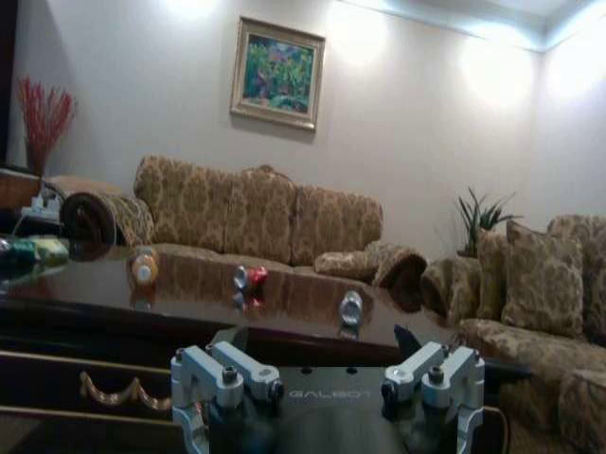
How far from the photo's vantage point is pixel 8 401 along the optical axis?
68.7cm

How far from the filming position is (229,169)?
279.6cm

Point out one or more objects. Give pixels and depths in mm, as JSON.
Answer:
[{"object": "red can", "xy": [250, 276], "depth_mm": 1034}]

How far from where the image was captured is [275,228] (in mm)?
2512

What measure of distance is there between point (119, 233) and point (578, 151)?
3.550 meters

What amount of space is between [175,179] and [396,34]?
226.1 cm

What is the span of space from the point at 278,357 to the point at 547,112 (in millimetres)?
3426

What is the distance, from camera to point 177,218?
94.80 inches

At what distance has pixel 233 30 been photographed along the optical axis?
9.082 feet

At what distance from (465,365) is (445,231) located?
3.167m

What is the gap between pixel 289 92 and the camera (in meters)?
2.842

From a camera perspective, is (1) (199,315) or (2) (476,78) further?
(2) (476,78)

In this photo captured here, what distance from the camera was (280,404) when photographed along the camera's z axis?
4.81 inches

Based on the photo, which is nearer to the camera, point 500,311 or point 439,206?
point 500,311

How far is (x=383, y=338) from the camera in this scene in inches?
31.82

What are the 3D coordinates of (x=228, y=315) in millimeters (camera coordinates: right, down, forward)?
(-192, 157, 761)

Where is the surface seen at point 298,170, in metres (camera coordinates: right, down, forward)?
(-0.068, -0.423, 2.871)
